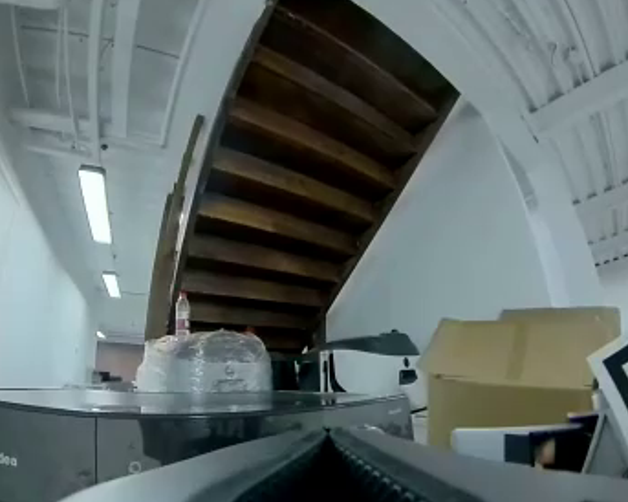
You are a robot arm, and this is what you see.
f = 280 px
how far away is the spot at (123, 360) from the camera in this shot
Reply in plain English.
Looking through the camera, the spot at (123, 360) is about 398.9 cm away.
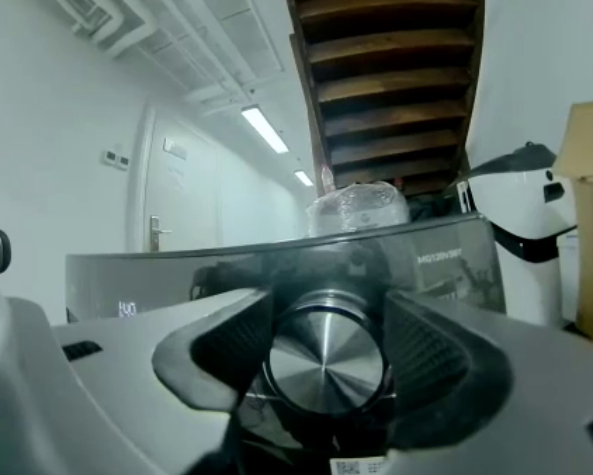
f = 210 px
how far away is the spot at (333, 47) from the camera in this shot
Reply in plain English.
Looking through the camera, the spot at (333, 47) is about 95.6 cm away.
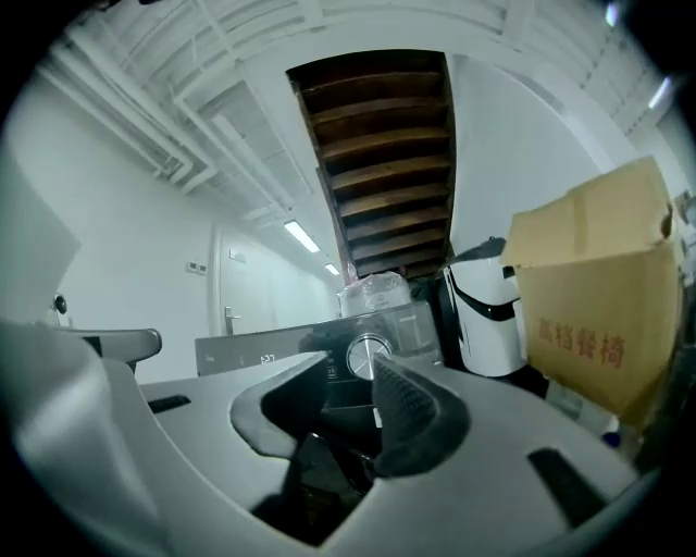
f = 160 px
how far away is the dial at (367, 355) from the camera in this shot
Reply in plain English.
Looking through the camera, the dial at (367, 355) is about 21.0 cm away.
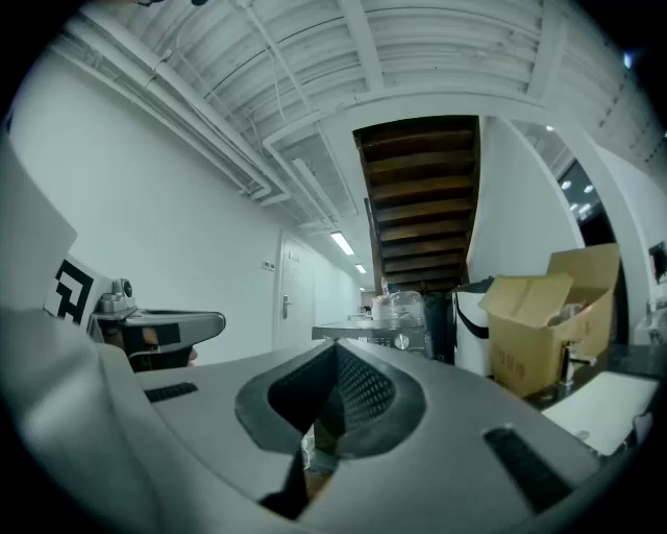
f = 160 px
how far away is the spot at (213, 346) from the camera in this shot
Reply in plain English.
Looking through the camera, the spot at (213, 346) is about 108.9 cm away.
